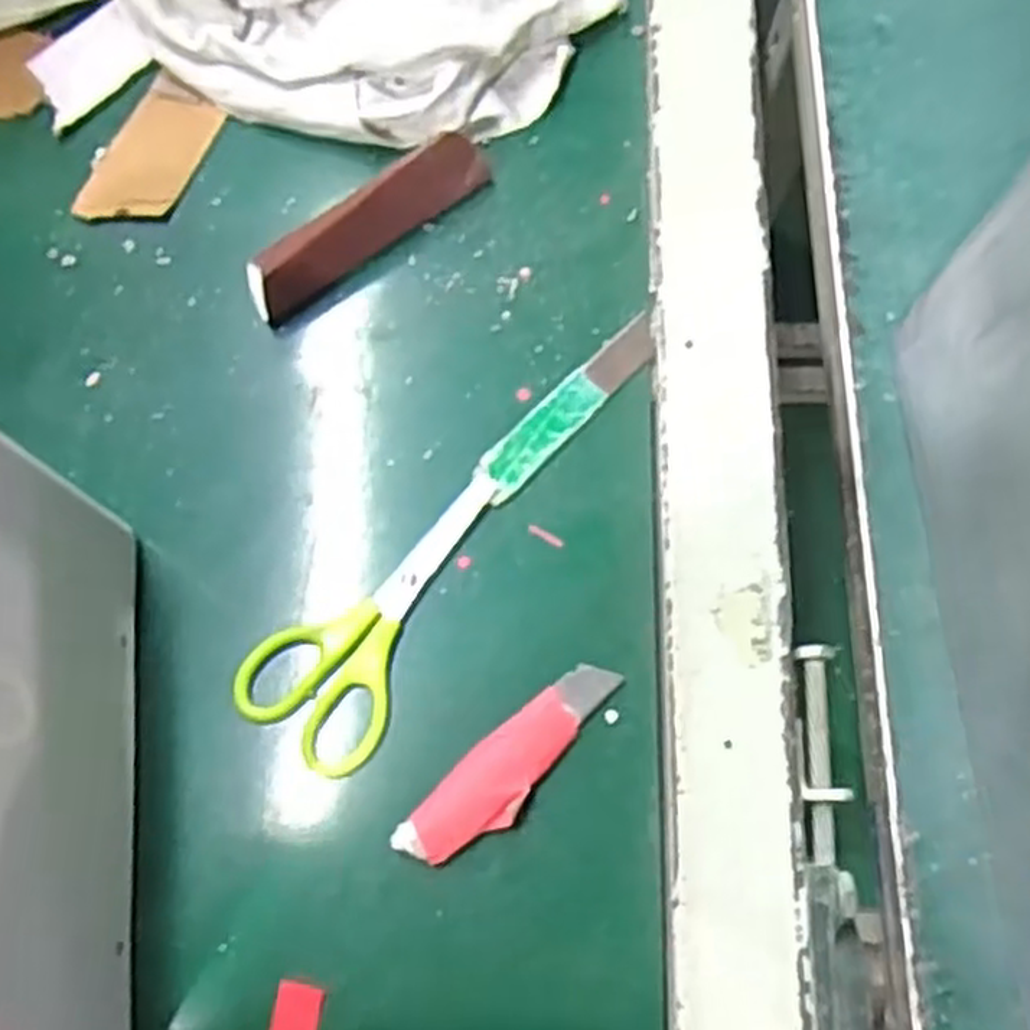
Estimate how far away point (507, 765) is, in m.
0.387
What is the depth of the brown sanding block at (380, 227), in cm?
45.2
